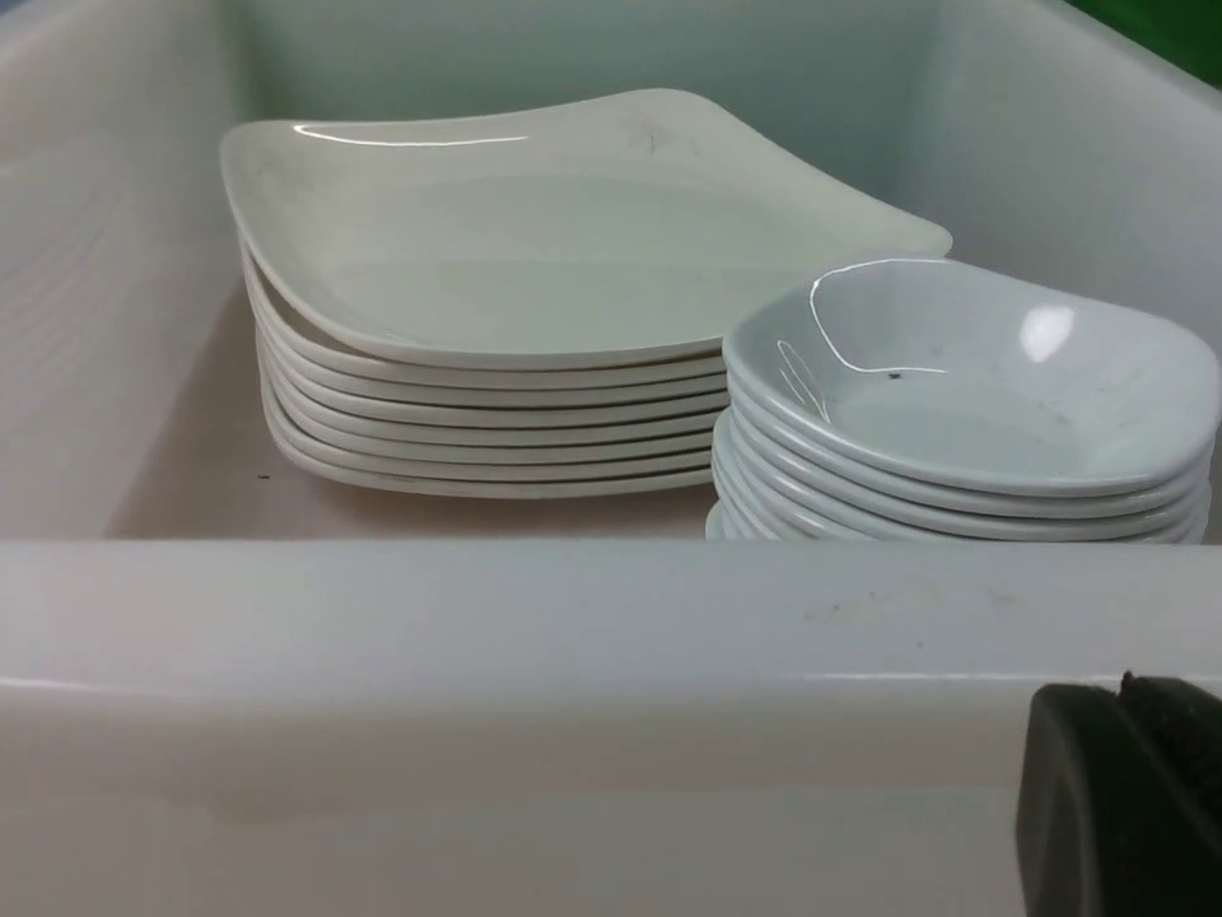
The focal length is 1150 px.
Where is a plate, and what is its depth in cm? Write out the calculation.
Pixel: (564, 237)
Edge pixels: (256, 260), (891, 206)
Size in the image = √((891 − 256)² + (260 − 206)²) = 637 px
Actual size ≈ 24.2 cm
Depth = focal length × actual size ÷ size in the image = 1150 × 24.2 ÷ 637 = 43.7 cm
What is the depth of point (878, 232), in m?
0.455
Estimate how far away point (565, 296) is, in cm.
42.6
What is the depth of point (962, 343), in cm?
35.7
